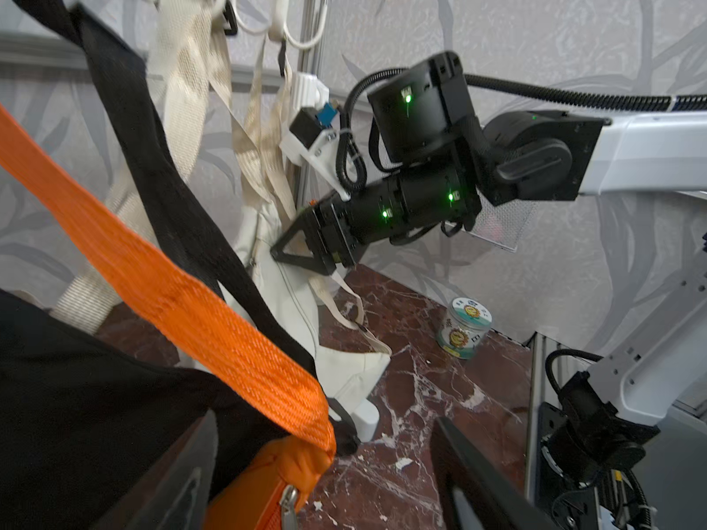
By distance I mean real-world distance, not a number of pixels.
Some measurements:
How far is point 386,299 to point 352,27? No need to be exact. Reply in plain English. The 3D distance between point 386,299 and point 352,27 comes to 62 cm.
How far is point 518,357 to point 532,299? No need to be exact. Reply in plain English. The 3D distance between point 518,357 and point 532,299 comes to 14 cm.
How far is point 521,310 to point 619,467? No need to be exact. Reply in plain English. The 3D distance between point 521,310 and point 619,467 comes to 37 cm.
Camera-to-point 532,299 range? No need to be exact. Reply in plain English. Point 532,299 is at a depth of 74 cm.
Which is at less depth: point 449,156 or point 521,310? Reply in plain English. Weighing point 449,156 against point 521,310 for camera distance, the nearer is point 449,156.
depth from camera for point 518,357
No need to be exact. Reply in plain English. In this image, the depth of point 518,357 is roughly 68 cm.
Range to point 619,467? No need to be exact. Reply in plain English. The depth of point 619,467 is 43 cm.
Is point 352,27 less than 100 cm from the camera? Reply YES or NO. YES
